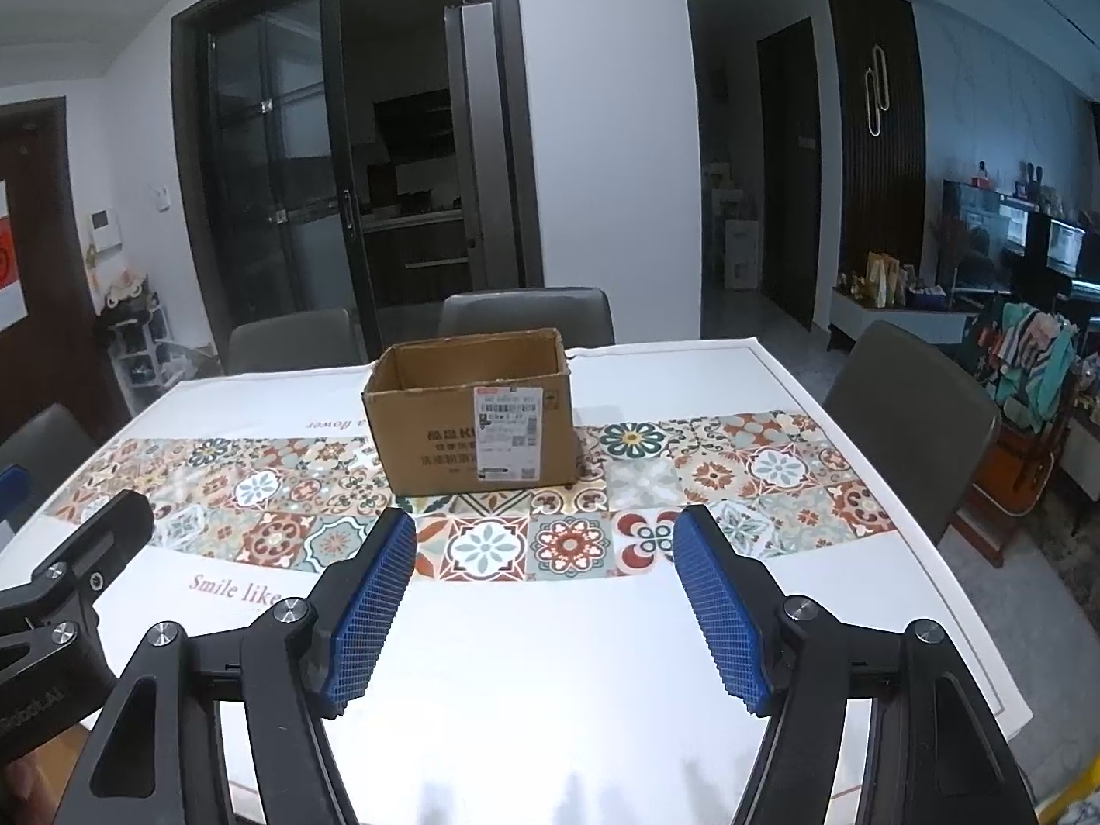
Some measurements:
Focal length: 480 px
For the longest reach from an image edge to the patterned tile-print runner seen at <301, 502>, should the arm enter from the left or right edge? right
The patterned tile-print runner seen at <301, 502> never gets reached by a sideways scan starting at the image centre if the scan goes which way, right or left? right
